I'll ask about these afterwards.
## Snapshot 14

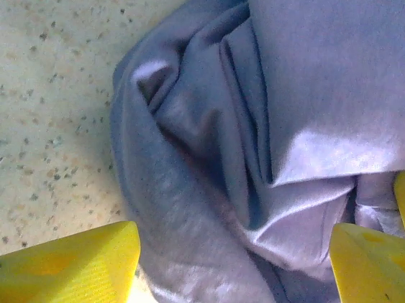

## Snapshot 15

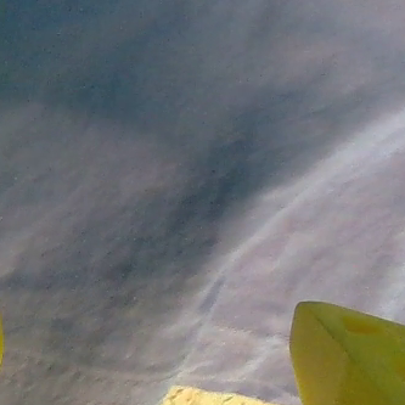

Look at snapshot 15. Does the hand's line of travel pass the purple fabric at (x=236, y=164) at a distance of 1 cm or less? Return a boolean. false
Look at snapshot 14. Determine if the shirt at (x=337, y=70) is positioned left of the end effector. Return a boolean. false
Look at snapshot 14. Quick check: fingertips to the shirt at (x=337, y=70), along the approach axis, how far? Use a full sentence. Along the gripper's pointing direction, the shirt at (x=337, y=70) lies ahead of the fingertips by 3.7 cm.
